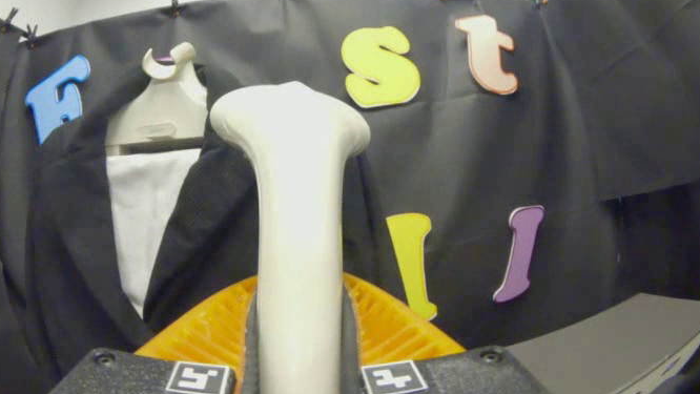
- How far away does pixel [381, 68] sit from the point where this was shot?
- approximately 0.786 meters
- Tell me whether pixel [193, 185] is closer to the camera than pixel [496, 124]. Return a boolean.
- true
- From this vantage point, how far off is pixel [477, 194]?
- approximately 0.776 meters
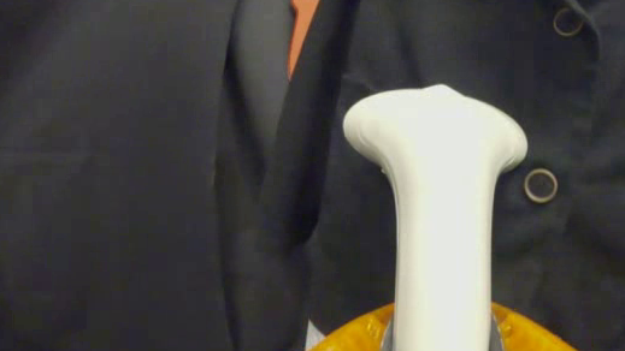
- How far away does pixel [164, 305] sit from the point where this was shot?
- approximately 0.969 meters
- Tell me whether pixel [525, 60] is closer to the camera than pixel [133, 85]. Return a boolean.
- true
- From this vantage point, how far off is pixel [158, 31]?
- approximately 0.753 meters
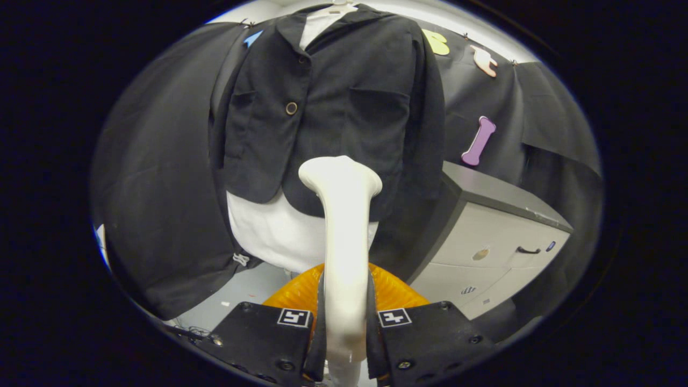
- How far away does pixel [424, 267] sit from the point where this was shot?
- approximately 0.322 meters
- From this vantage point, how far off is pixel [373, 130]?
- approximately 0.262 meters
